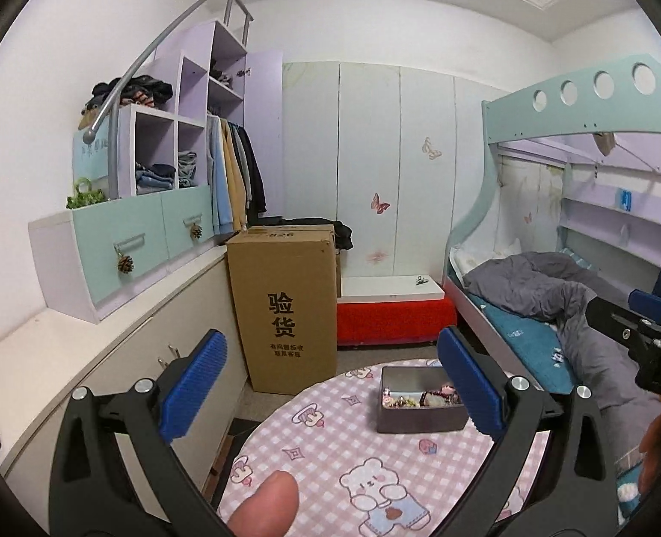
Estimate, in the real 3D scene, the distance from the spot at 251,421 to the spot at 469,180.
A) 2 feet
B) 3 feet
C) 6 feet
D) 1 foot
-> C)
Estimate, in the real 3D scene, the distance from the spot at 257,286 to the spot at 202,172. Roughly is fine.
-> 2 feet
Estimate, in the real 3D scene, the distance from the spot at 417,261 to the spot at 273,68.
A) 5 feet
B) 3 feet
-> A)
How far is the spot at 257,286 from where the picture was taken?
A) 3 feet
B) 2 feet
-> A)
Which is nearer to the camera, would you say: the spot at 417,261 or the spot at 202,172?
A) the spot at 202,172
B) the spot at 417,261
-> A)
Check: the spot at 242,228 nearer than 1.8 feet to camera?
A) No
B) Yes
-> A)
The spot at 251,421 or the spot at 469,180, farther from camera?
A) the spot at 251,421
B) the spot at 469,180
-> B)
